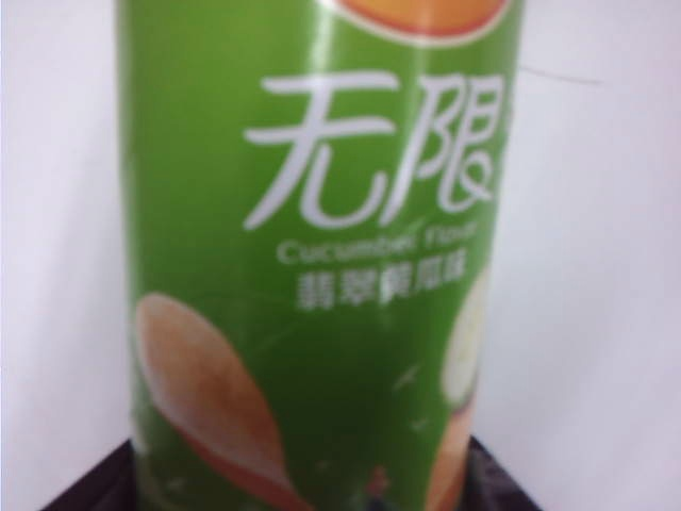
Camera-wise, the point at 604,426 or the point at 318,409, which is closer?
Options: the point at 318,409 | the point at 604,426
the point at 318,409

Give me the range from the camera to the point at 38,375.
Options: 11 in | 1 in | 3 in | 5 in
5 in

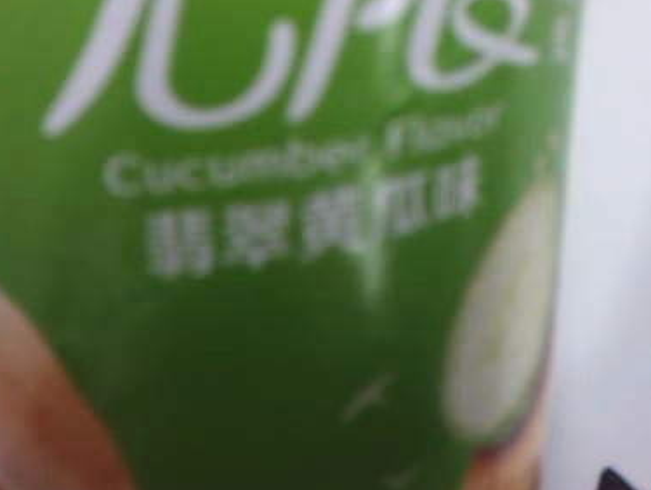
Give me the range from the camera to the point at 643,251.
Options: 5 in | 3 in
5 in

